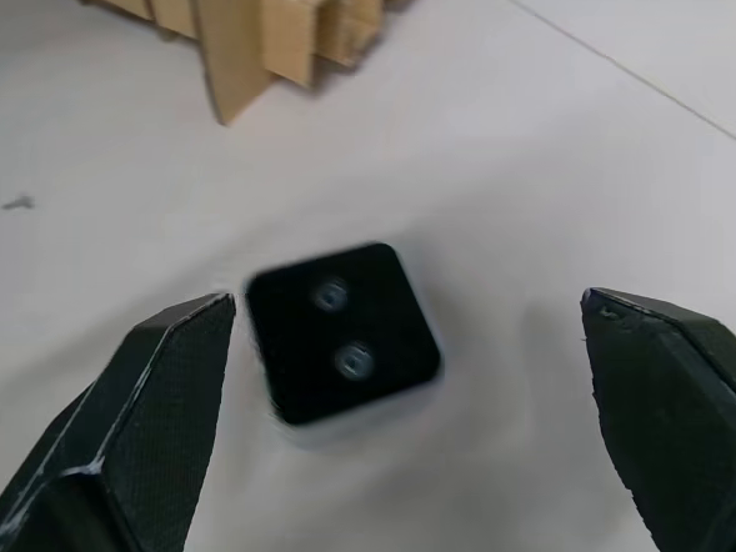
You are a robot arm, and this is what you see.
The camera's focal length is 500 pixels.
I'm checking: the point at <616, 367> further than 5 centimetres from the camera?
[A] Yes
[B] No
[A]

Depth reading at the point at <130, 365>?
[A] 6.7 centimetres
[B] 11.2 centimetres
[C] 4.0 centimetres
[A]

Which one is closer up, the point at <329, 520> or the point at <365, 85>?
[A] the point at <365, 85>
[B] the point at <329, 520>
[B]

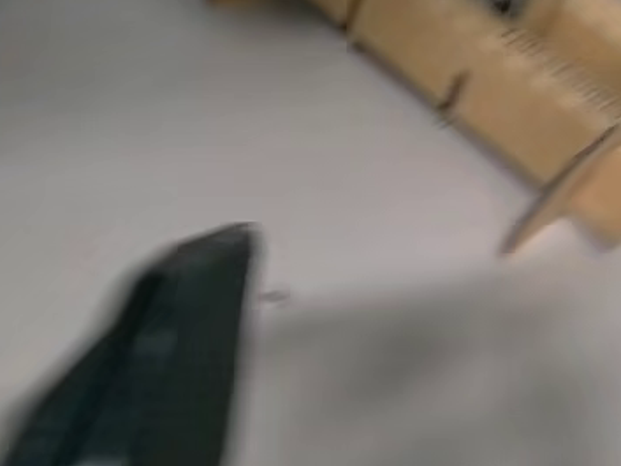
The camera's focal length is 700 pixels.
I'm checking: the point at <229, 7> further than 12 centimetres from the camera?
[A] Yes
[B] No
[A]

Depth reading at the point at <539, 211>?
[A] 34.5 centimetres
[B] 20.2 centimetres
[B]

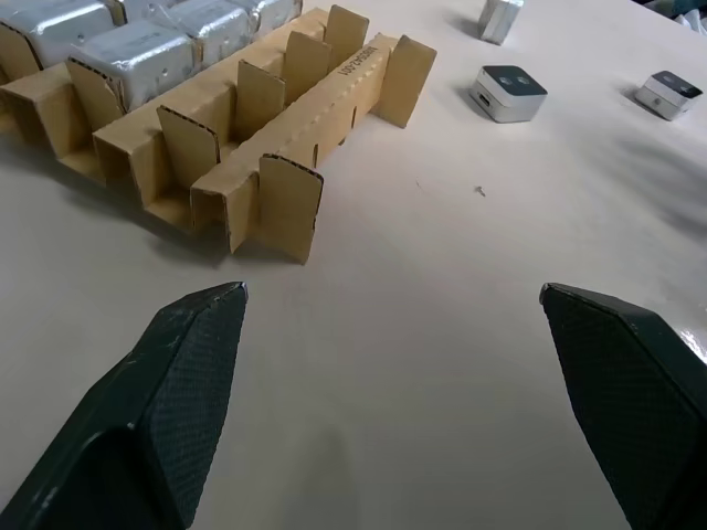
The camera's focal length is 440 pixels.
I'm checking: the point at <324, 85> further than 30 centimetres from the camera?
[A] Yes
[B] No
[B]

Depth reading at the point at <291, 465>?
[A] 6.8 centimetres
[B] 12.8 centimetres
[B]

